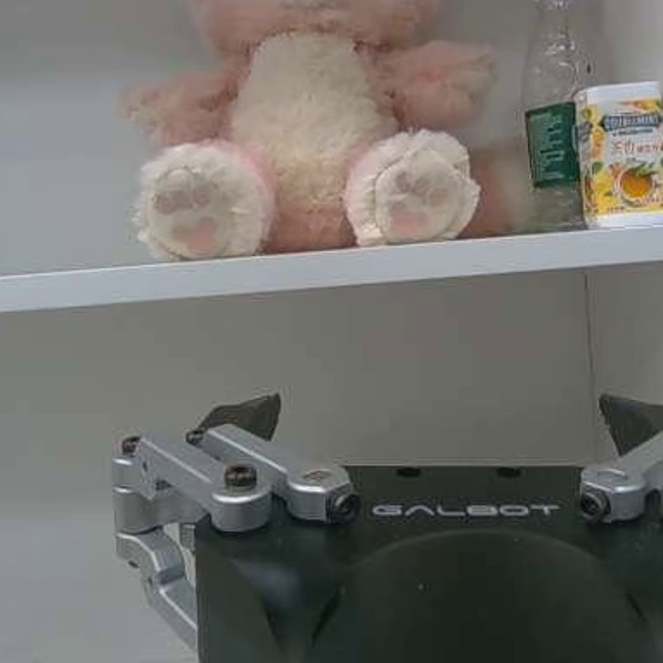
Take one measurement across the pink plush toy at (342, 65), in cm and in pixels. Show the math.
Real size ≈ 21.3 cm
Opposite edges: (171, 81), (487, 52)
Apparent size = √((487 - 171)² + (81 - 52)²) = 317 px
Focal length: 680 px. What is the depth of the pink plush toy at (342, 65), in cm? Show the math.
Distance = focal length · real size / apparent size = 680 · 21.3 / 317 = 45.7 cm
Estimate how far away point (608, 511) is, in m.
0.12
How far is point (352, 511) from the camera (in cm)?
11.8
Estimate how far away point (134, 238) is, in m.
0.57
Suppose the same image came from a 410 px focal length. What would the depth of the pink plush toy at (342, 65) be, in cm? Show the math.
Distance = focal length · real size / apparent size = 410 · 21.3 / 317 = 27.5 cm
